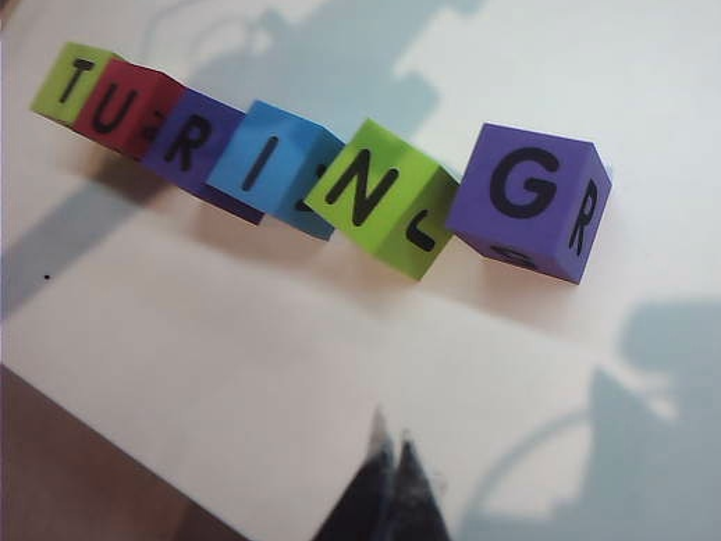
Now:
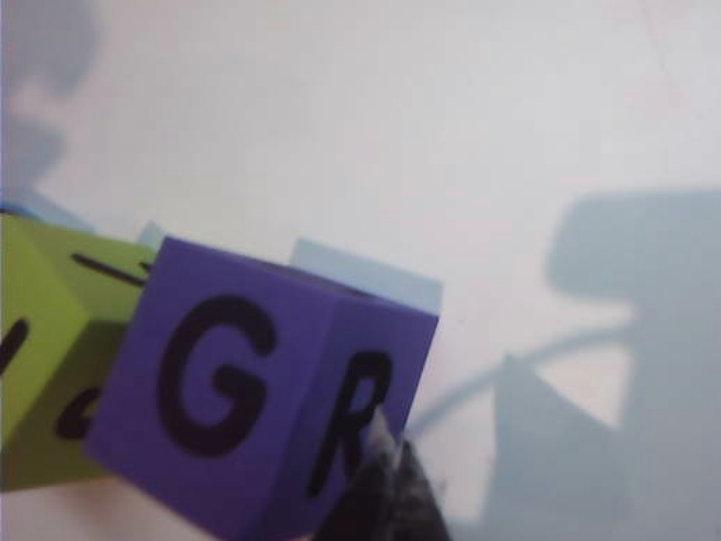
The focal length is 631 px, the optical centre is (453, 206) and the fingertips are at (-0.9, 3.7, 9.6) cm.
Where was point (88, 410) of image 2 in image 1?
[419, 225]
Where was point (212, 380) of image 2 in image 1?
[524, 184]
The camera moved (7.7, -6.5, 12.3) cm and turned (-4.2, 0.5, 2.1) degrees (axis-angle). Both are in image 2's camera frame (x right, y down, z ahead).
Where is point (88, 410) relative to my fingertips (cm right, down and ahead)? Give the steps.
Same point in image 1: (419, 225)
Lens distortion: small
Without the rotation = (419, 225) rotated by (4.2, -0.5, -2.1) degrees = (413, 180)
Parallax in x = 413 − 88 = 325 px
Pixels from centre = 413 − 453 = -40 px
Depth = (focal length × move right − pixels from centre × move ahead) ÷ parallax = (631 × 7.7 − (-40) × 12.3) ÷ 325 = (4858.7 − (-492)) ÷ 325 = 5350.7 ÷ 325 = 16.5 cm
Right of the camera = (x − centre x) × depth ÷ focal length = (88 − 453) × 16.5 ÷ 631 = -9.5 cm
Down from the camera = (y − centre y) × depth ÷ focal length = (410 − 206) × 16.5 ÷ 631 = 5.3 cm
Offset = (right, down, depth) − fingertips = (-9.5, 5.3, 16.5) − (-0.9, 3.7, 9.6) = (-8.6, 1.6, 6.9) cm
Between the fingers? no
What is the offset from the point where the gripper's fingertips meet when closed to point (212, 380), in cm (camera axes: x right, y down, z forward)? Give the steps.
Same point in image 1: (524, 184)
Lens distortion: small
Without the rotation = (524, 184) rotated by (4.2, -0.5, -2.1) degrees = (517, 135)
Parallax in x = 517 − 212 = 305 px
Pixels from centre = 517 − 453 = 64 px
Depth = (focal length × move right − pixels from centre × move ahead) ÷ parallax = (631 × 7.7 − 64 × 12.3) ÷ 305 = (4858.7 − 787.2) ÷ 305 = 4071.5 ÷ 305 = 13.3 cm
Right of the camera = (x − centre x) × depth ÷ focal length = (212 − 453) × 13.3 ÷ 631 = -5.1 cm
Down from the camera = (y − centre y) × depth ÷ focal length = (380 − 206) × 13.3 ÷ 631 = 3.7 cm
Offset = (right, down, depth) − fingertips = (-5.1, 3.7, 13.3) − (-0.9, 3.7, 9.6) = (-4.2, 0.0, 3.7) cm
Between the fingers? no
